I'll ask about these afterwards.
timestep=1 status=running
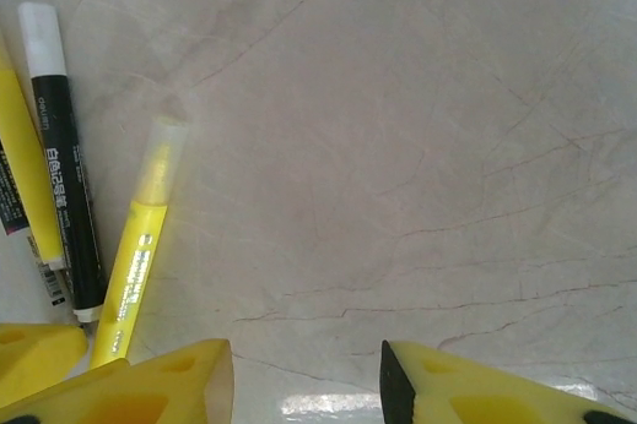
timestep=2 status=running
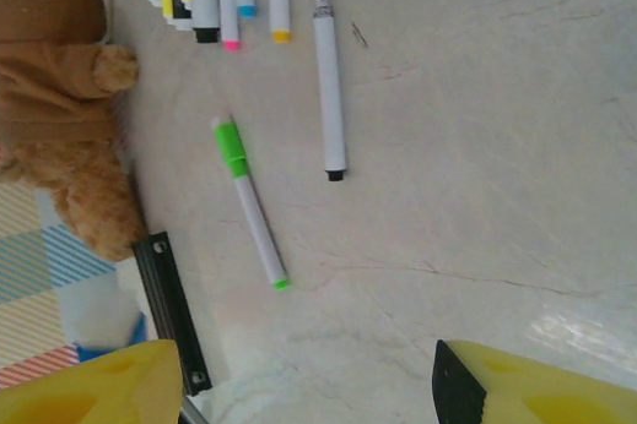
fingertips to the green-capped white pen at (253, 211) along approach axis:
19 cm.
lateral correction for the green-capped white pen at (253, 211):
3 cm to the left.
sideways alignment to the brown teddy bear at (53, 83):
22 cm to the left.
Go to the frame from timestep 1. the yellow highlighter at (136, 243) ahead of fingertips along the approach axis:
10 cm.
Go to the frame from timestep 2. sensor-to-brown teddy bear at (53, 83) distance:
42 cm.
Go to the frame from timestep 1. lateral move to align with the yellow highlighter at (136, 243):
7 cm to the left.
